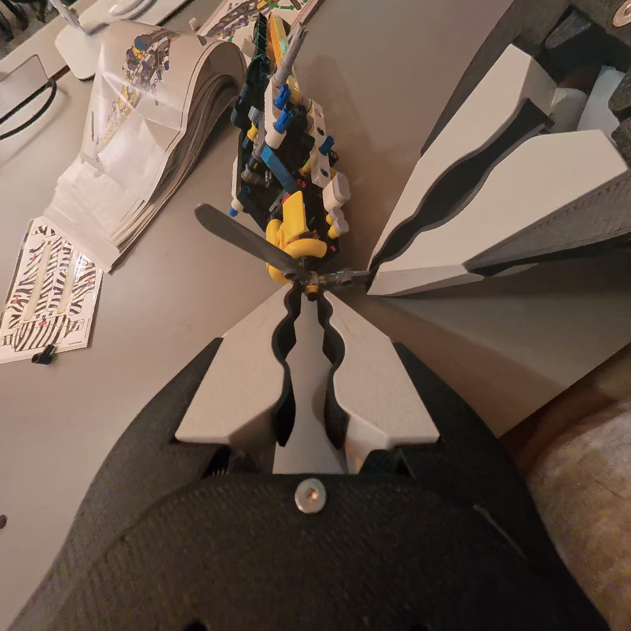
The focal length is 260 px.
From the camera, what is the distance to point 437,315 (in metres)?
0.144

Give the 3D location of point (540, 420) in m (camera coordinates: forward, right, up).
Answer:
(0.121, 0.103, -0.048)

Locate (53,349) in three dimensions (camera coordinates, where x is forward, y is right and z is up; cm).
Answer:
(20.2, -20.0, -2.6)

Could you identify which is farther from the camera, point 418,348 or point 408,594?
point 418,348

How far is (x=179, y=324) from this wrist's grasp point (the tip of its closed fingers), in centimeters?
10.1

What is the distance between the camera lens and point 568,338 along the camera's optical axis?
4.94 inches

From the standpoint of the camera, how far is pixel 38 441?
18.1 cm

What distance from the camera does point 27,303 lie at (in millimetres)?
226

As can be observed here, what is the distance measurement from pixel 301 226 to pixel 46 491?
0.229 meters

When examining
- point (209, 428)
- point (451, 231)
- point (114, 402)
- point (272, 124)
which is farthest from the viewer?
point (114, 402)

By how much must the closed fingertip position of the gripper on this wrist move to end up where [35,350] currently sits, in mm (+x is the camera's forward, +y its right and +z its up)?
(55, -219, -42)

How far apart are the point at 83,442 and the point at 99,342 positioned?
0.222 ft

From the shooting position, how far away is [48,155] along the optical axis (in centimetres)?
29.1

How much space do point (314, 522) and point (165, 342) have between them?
16.9cm

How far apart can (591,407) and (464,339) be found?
5.8cm

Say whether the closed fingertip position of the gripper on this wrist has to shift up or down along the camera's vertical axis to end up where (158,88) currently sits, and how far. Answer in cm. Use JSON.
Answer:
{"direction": "up", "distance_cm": 17.0}

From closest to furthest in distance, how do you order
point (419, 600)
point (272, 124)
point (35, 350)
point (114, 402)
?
point (419, 600) → point (272, 124) → point (114, 402) → point (35, 350)

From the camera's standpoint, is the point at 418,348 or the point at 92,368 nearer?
the point at 418,348

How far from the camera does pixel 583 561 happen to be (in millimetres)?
81

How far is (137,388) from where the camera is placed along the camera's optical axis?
0.175m

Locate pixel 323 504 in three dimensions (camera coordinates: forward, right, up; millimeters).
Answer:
(51, 1, -37)

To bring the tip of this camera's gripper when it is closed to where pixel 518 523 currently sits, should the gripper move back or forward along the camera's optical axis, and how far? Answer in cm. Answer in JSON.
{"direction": "back", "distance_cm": 10.3}

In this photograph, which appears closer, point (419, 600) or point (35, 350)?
point (419, 600)

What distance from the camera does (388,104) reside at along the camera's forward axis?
196 mm

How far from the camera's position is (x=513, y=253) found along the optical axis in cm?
7.8

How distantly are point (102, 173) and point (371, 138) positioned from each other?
248 mm
